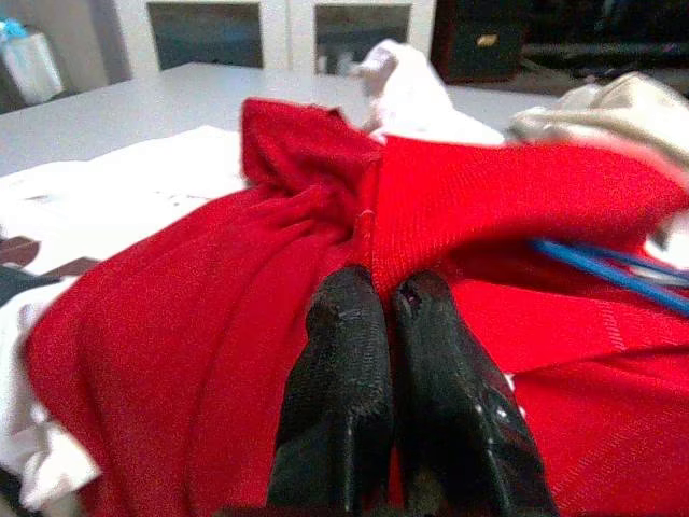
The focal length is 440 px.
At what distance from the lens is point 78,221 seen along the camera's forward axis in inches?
13.30

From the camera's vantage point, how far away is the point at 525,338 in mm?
109

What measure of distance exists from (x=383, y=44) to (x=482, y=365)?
16.74 inches

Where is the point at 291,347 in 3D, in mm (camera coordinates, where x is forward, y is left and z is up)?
(183, 27, -40)

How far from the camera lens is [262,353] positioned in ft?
0.593

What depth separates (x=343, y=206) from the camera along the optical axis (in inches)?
10.50

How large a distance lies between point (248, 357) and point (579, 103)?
52.0 cm

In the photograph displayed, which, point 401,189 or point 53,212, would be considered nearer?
point 401,189

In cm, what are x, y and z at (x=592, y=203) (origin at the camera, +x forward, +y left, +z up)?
(11.1, -6.1, 1.3)

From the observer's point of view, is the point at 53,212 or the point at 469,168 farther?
the point at 53,212

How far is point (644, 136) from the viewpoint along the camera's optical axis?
1.393 ft

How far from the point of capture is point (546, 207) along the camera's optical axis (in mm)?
107

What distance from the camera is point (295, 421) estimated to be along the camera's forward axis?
0.197ft

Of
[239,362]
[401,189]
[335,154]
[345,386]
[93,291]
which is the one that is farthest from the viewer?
[335,154]

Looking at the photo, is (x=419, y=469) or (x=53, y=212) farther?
(x=53, y=212)

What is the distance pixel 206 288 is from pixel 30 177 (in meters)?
0.318

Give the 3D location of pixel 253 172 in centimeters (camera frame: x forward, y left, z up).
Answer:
(34.3, 8.1, 6.3)

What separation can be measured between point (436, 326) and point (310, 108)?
311 millimetres

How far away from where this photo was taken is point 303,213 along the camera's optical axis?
0.260 m

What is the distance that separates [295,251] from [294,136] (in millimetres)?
134

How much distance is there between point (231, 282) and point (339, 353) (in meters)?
0.158

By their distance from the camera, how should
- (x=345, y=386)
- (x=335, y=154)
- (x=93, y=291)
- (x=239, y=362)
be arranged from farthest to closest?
(x=335, y=154) → (x=93, y=291) → (x=239, y=362) → (x=345, y=386)

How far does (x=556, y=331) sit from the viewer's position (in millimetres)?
111
